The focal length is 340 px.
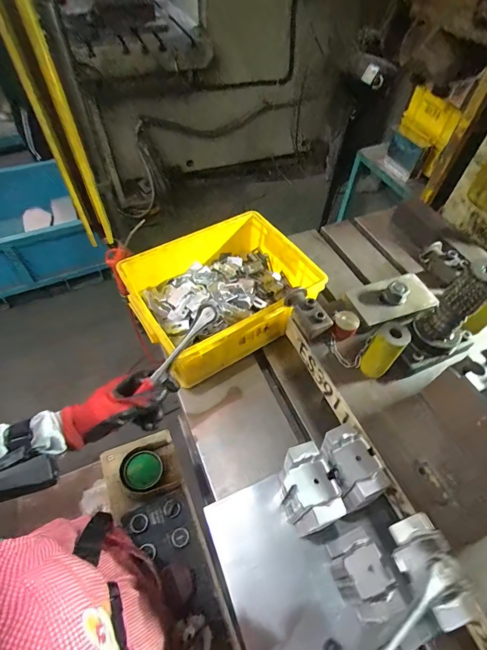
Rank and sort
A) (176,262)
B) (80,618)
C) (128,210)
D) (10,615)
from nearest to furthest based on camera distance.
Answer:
(10,615), (80,618), (176,262), (128,210)

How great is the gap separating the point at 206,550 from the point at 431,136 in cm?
150.1

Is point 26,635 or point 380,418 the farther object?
point 380,418

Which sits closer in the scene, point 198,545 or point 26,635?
point 26,635

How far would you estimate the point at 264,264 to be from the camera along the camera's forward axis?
0.775 metres

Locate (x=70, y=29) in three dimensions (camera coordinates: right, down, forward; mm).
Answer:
(-843, -1443, 1635)

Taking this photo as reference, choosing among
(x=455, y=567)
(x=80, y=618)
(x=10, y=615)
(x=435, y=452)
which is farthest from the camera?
(x=435, y=452)

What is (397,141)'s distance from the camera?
4.392 feet

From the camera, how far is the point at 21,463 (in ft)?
1.235

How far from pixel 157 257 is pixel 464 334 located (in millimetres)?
578

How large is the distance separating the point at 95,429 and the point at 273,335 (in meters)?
0.391

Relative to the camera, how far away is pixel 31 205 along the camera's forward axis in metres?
2.304

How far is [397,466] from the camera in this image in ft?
1.477

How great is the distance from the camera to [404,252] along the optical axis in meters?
0.938

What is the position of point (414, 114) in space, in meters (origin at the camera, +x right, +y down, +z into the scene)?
(0.632, -0.780, 1.240)

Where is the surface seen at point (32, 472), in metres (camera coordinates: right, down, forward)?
(-0.233, 0.163, 0.371)

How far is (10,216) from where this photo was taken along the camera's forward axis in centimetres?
226.0

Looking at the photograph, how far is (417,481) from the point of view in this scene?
44.0 centimetres

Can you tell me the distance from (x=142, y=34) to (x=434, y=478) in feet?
7.309

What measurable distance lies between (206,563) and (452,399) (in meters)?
0.499

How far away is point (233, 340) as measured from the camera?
24.95 inches

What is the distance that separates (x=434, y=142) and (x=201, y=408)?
1.267m

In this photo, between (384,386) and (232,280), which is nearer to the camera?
(384,386)
